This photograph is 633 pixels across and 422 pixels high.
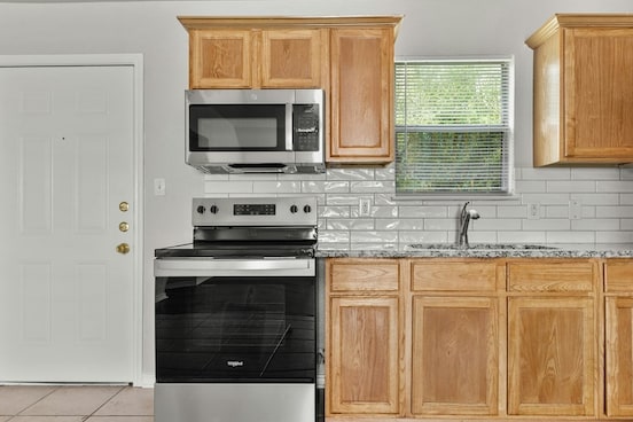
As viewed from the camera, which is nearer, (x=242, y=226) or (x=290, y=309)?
(x=290, y=309)

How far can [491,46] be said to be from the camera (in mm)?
3291

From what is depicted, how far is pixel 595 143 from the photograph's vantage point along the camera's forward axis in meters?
2.90

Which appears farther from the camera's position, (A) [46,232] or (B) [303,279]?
(A) [46,232]

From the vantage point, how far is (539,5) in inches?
129

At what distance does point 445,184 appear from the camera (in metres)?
3.32

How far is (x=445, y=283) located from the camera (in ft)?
8.54

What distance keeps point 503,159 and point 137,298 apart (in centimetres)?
241

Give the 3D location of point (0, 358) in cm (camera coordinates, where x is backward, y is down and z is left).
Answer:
(-340, 92, 197)

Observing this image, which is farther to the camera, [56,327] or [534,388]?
[56,327]

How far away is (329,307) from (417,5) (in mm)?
1937

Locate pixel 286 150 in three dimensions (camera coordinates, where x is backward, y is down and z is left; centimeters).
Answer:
(-286, -32, 16)

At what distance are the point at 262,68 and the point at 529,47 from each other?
1.62 metres

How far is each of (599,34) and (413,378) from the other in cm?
205

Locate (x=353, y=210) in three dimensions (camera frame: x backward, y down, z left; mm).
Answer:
(-3280, -3, -225)

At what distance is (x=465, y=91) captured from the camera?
3323 millimetres

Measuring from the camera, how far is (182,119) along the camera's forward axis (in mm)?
3363

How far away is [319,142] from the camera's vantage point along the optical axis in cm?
286

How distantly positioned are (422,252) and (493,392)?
0.75 meters

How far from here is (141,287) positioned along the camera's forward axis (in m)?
3.36

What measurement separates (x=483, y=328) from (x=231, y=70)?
6.10ft
